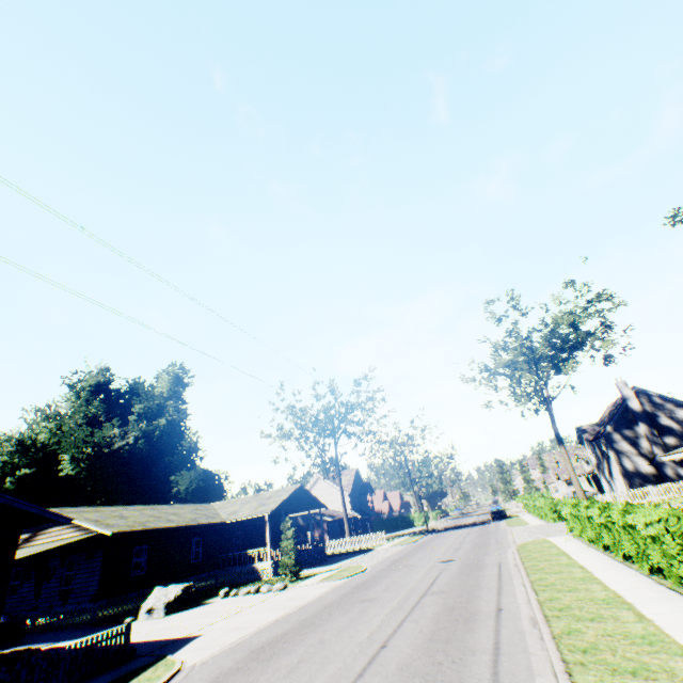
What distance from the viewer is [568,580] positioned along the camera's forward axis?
35.5 ft

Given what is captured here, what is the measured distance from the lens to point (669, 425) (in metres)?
37.4

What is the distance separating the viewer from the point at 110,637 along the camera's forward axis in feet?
34.7

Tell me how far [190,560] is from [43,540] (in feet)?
31.1

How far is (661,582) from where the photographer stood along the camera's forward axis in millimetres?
9078

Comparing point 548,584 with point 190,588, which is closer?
point 548,584

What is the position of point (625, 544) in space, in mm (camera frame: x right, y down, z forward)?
(9031, 6455, 10844)

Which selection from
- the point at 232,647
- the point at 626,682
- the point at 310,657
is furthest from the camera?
the point at 232,647

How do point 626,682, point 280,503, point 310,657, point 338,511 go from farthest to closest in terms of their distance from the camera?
point 338,511, point 280,503, point 310,657, point 626,682

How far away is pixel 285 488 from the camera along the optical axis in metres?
33.0

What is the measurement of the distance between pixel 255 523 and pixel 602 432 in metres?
39.3

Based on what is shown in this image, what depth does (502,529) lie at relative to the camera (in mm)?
30281

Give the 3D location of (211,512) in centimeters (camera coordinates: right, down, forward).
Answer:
(-1168, 1542, 3075)

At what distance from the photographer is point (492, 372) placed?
141 feet

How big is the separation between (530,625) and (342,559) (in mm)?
25376

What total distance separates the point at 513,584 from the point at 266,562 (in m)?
20.4

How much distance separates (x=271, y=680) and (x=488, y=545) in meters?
19.1

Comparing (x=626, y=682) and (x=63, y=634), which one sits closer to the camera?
(x=626, y=682)

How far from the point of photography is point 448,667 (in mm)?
6738

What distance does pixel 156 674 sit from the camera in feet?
29.4

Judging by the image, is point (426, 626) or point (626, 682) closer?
point (626, 682)

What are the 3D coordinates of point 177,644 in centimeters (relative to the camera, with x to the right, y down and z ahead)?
(-572, 1056, 1192)

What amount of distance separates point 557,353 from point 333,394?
26551 mm
